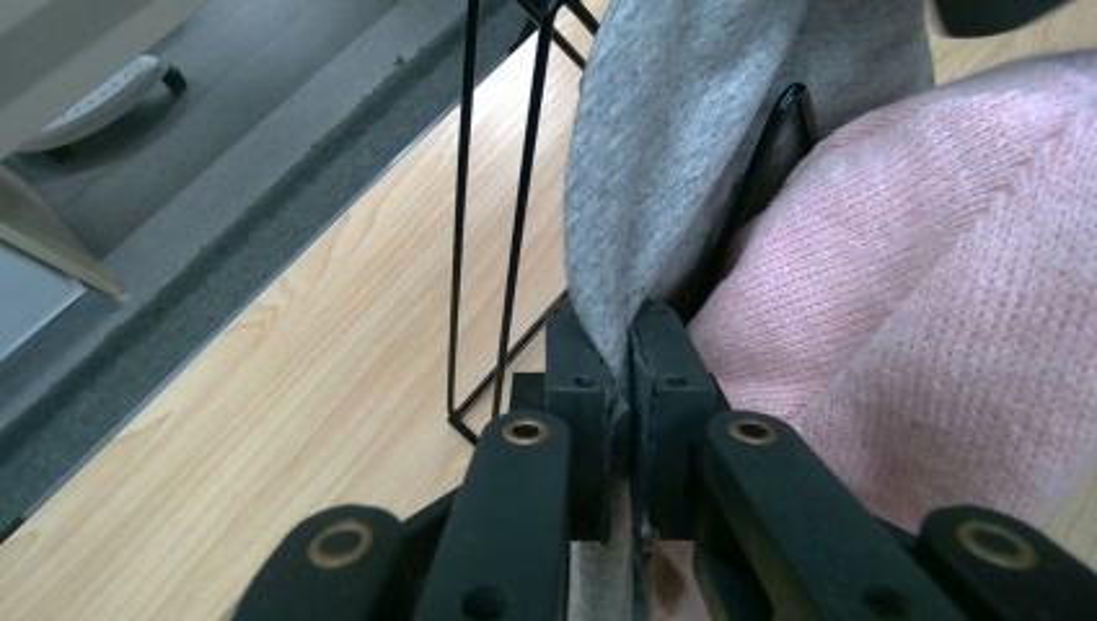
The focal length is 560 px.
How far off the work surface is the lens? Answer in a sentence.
It's 264 millimetres up.
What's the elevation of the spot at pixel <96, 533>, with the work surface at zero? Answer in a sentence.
Its height is 0 millimetres.
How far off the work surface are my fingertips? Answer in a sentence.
I'd estimate 160 millimetres.
